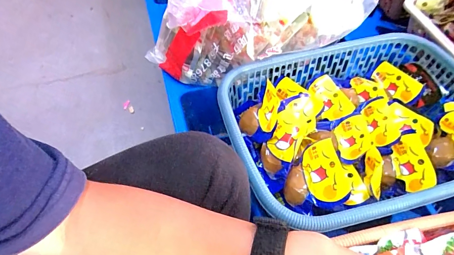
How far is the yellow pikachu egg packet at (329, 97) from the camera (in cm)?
46.3
